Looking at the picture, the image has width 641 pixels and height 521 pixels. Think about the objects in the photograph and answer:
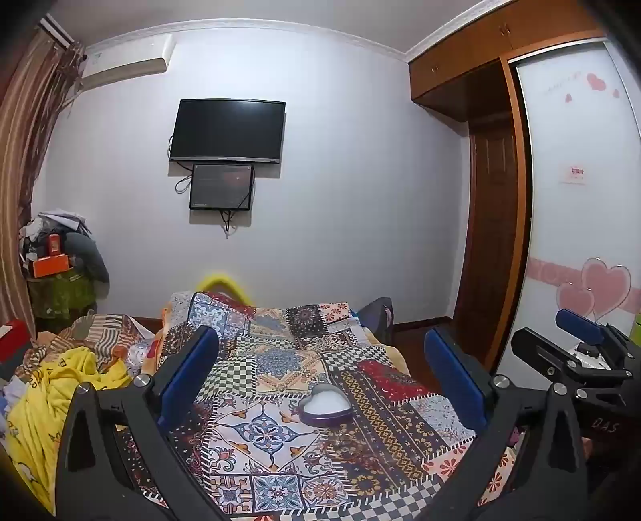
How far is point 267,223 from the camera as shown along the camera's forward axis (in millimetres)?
1580

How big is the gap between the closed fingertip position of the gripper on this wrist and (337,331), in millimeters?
846

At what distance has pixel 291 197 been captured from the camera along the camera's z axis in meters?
1.593

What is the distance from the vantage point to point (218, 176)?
4.484 feet

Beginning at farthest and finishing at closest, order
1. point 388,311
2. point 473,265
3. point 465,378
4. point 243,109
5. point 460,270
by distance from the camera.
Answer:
point 460,270 → point 473,265 → point 388,311 → point 243,109 → point 465,378

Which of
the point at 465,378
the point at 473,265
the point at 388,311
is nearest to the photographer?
the point at 465,378

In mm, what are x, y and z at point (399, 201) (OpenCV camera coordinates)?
(606, -445, 1827)

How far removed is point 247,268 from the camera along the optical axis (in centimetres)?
159.3

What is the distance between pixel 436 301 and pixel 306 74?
2.260 meters

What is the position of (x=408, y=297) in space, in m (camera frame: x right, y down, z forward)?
(0.757, 0.340, 2.031)

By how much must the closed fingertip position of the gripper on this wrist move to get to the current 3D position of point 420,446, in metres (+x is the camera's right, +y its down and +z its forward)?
(0.166, 0.281, 0.168)

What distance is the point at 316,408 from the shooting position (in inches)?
16.03

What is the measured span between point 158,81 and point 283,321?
185.4 cm

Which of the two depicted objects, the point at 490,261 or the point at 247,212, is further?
the point at 490,261

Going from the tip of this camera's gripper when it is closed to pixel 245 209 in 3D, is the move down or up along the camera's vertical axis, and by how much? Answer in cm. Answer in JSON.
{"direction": "up", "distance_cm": 34.1}

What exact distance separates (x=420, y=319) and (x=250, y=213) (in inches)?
68.63

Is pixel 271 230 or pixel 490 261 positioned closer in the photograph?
pixel 271 230

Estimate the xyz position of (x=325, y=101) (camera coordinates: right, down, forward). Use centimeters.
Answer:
(2.8, -113.0, 152.9)

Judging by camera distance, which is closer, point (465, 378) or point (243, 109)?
point (465, 378)

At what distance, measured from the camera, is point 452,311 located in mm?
2158

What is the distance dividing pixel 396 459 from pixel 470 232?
216.0 centimetres

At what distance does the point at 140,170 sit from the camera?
1248 mm

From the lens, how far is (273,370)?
528 mm

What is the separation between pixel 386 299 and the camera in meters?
1.702

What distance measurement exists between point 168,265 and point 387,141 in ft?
6.031

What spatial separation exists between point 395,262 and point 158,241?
176.7 centimetres

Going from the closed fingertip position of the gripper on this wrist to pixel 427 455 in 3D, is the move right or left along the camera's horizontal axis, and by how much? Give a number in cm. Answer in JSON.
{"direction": "right", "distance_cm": 17.2}
